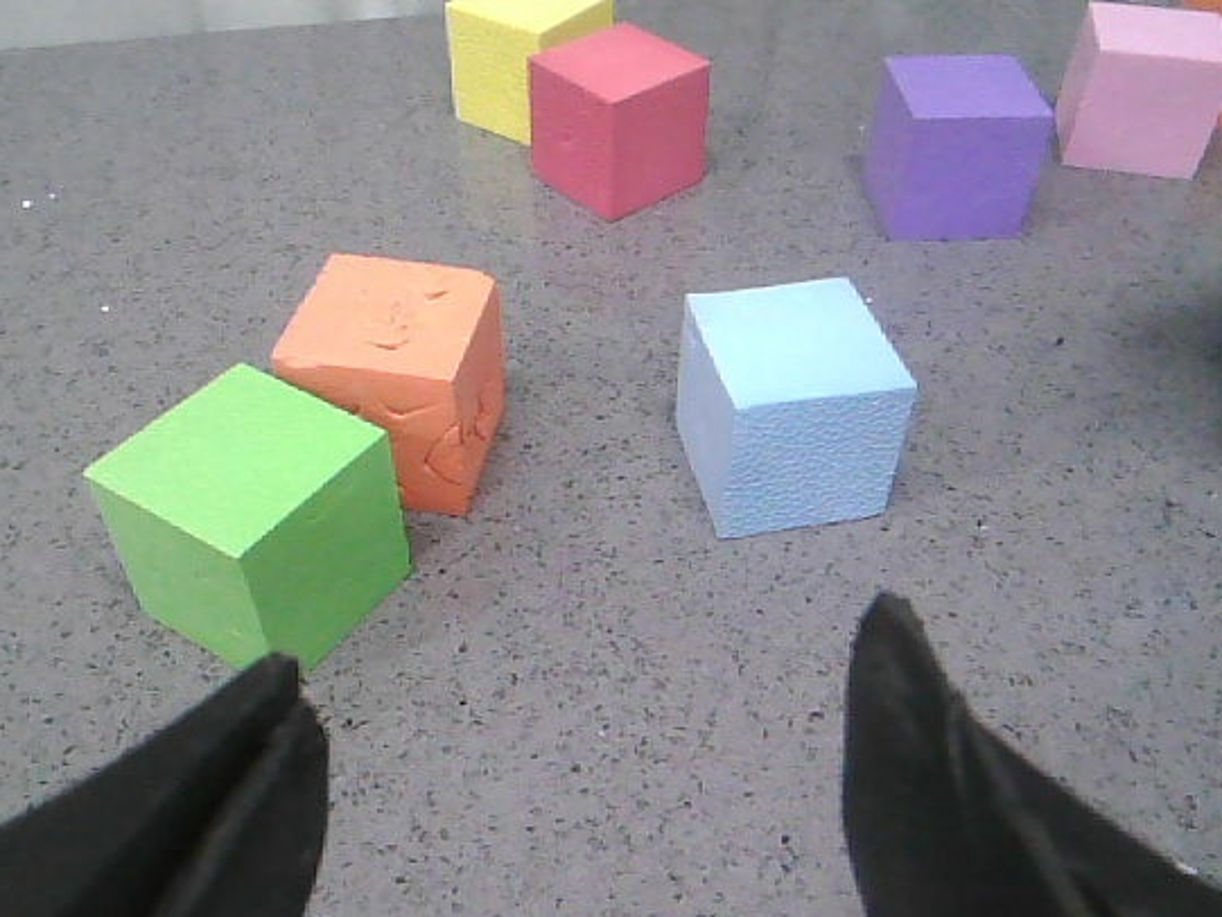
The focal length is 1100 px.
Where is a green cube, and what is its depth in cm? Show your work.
Pixel: (256, 509)
Endpoints: (181, 403), (345, 635)
Span in the image = sqrt((345 - 181)^2 + (635 - 403)^2) = 284 px
Physical span ≈ 8.5 cm
Distance from the camera = focal length * physical span / span in the image = 1100 * 8.5 / 284 = 32.9 cm
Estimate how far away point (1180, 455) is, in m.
0.409
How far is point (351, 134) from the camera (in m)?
0.579
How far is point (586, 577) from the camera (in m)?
0.366
